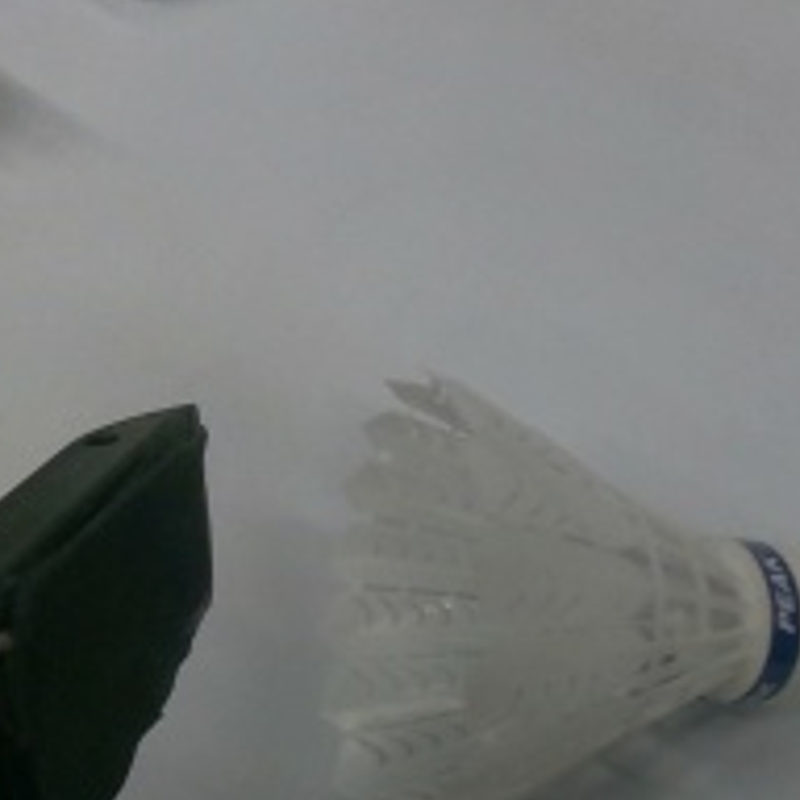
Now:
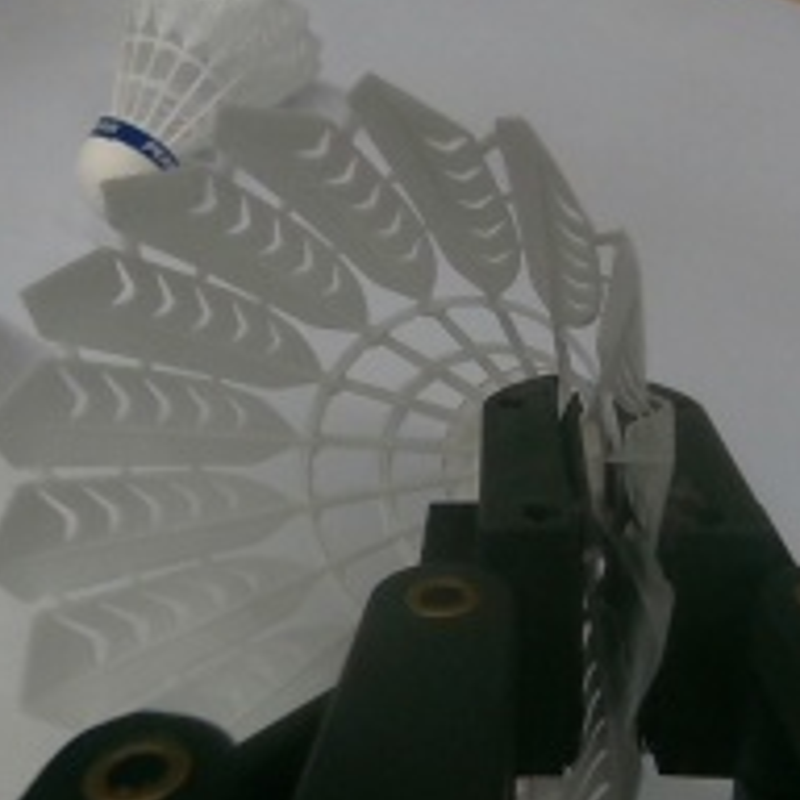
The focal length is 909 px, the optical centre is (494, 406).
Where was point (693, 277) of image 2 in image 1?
[743, 112]
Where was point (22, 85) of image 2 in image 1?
out of view
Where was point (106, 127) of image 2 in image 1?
out of view
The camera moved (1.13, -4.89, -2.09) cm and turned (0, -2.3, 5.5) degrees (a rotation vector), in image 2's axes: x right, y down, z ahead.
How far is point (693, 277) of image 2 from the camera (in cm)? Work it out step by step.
In image 1: (743, 112)
Lens distortion: small
Without the rotation = (743, 112) rotated by (0, 2.3, -5.5) degrees = (753, 84)
Shift in y = 84 − 277 = -193 px
Pixels from centre = 84 − 406 = -322 px
Depth = (focal length × move down − pixels from centre × move ahead) ÷ shift = (909 × (-4.89) − (-322) × (-2.09)) ÷ (-193) = (-4445.01 − 672.98) ÷ (-193) = -5117.99 ÷ (-193) = 26.5 cm
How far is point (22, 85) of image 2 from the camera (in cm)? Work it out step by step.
In image 1: out of view, so can't triangulate
Depth ≈ 30.4 cm
